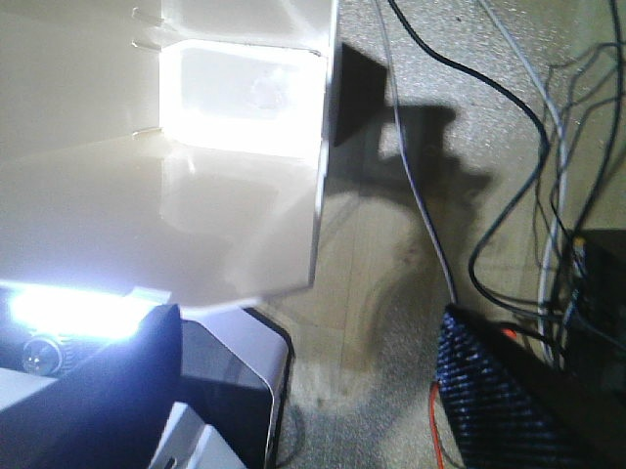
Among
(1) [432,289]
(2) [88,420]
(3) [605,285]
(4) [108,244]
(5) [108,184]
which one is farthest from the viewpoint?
(1) [432,289]

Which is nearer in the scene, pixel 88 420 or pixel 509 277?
pixel 88 420

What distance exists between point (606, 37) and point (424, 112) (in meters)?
0.241

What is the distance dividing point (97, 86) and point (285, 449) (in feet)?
2.080

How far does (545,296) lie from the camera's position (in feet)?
2.319

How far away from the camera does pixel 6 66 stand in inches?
15.78

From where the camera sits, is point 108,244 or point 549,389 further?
point 108,244

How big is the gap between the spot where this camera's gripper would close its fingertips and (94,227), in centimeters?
27.8

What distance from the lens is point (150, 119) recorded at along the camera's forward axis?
662mm

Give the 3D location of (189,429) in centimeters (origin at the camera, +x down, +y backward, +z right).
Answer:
(25.9, -59.6, -15.6)

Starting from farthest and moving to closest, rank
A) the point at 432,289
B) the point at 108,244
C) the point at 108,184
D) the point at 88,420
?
the point at 432,289 → the point at 108,184 → the point at 108,244 → the point at 88,420

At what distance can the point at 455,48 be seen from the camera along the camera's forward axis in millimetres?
649

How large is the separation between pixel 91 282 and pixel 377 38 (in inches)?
20.38

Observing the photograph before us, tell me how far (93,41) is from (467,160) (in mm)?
484

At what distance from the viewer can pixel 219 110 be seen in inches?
27.51

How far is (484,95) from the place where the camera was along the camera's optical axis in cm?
66.0

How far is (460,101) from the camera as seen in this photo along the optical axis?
0.666 meters

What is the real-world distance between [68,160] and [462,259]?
0.527m

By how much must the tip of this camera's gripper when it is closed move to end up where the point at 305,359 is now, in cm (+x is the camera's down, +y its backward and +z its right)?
(19.7, -65.7, -1.9)

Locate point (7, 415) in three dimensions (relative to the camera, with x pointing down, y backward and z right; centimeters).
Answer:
(2.9, -7.2, -4.6)

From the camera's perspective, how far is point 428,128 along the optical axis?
2.227 feet

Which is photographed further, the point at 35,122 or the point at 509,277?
the point at 509,277

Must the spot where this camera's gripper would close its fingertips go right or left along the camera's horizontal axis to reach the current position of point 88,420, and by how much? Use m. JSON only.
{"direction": "left", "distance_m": 0.034}

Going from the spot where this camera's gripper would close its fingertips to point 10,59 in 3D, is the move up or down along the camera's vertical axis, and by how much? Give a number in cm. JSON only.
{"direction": "up", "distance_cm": 16.1}

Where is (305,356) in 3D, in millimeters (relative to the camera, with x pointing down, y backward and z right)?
(222, -776, -18)

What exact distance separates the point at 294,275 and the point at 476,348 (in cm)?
17.3

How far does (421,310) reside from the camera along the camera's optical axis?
29.08 inches
